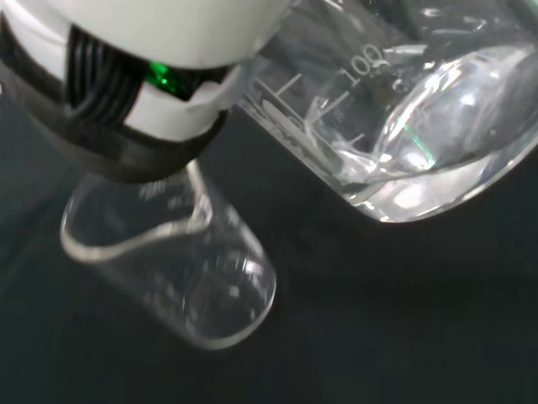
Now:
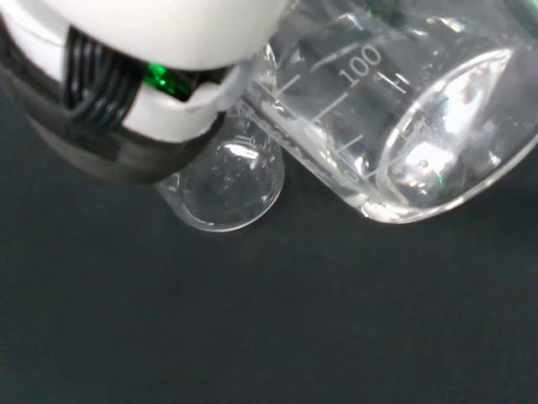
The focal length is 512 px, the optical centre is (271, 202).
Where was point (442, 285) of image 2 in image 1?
[431, 389]
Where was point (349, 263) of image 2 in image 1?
[339, 373]
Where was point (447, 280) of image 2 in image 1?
[436, 383]
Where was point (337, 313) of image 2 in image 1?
out of view
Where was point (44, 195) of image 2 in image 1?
[79, 332]
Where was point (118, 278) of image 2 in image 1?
out of view
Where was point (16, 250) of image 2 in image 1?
[53, 386]
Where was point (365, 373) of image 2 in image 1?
out of view
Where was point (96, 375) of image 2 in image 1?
out of view
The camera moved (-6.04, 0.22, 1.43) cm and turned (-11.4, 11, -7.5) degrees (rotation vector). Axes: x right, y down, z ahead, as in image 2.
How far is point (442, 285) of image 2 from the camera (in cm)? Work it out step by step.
Match in image 1: (431, 389)
Lens distortion: small
Corrected for the turn = (431, 389) rotated by (11.4, -11, 7.5) degrees = (306, 287)
Disparity in x = 306 − 442 = -136 px
Pixels from centre = 306 − 271 = 35 px
Depth = (focal length × move right − pixels from centre × move ahead) ÷ disparity = (512 × (-6.04) − 35 × 1.43) ÷ (-136) = (-3092.48 − 50.05) ÷ (-136) = -3142.53 ÷ (-136) = 23.1 cm
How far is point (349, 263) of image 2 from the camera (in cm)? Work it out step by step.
Match in image 1: (339, 373)
Lens distortion: small
Corrected for the turn = (339, 373) rotated by (11.4, -11, 7.5) degrees = (224, 266)
Disparity in x = 224 − 349 = -125 px
Pixels from centre = 224 − 271 = -47 px
Depth = (focal length × move right − pixels from centre × move ahead) ÷ disparity = (512 × (-6.04) − (-47) × 1.43) ÷ (-125) = (-3092.48 − (-67.21)) ÷ (-125) = -3025.27 ÷ (-125) = 24.2 cm
